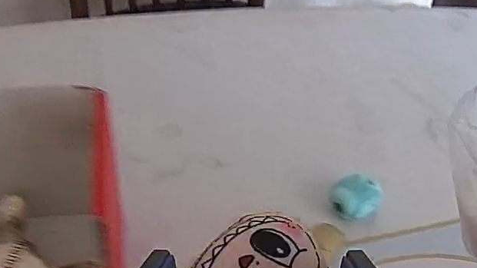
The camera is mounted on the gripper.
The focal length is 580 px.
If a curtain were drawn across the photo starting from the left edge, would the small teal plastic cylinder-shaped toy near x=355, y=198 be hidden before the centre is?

no

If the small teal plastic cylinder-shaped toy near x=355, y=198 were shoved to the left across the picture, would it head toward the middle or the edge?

the middle

